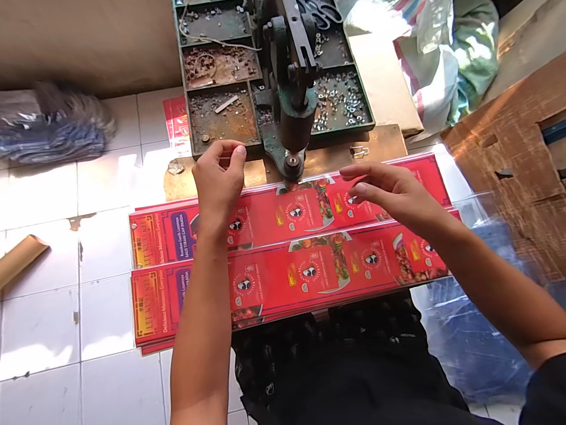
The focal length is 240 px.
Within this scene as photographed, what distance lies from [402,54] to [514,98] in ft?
1.716

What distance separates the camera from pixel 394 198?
310 mm

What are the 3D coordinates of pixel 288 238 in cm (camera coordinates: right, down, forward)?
(1.1, 4.6, 42.7)

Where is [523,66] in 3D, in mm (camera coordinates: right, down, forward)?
(1100, -669, 1100)

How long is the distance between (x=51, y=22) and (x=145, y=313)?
4.481 ft

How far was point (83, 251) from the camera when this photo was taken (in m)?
1.169

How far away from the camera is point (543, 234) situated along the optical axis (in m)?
1.082

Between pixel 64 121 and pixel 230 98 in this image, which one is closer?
pixel 230 98

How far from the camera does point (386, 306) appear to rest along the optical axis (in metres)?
0.493

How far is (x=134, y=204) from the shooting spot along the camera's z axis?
4.020 ft

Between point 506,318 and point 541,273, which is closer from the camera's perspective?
point 506,318

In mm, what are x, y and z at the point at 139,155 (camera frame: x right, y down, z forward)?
(-770, -308, 1294)

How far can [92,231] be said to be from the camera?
1.191m

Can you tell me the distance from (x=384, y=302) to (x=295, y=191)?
29.7cm

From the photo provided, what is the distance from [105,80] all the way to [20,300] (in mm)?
1178

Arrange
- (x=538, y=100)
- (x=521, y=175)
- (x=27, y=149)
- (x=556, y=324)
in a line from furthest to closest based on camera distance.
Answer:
(x=27, y=149) → (x=521, y=175) → (x=538, y=100) → (x=556, y=324)

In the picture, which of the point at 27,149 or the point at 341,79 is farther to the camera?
the point at 27,149

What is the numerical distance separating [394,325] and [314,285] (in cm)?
20.4

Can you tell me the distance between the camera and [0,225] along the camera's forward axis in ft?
4.003

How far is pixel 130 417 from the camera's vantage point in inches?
41.48

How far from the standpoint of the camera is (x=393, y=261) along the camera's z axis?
41.8 cm

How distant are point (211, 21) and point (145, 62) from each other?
0.903m

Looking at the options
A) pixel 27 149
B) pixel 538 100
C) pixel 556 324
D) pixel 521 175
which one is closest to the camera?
pixel 556 324
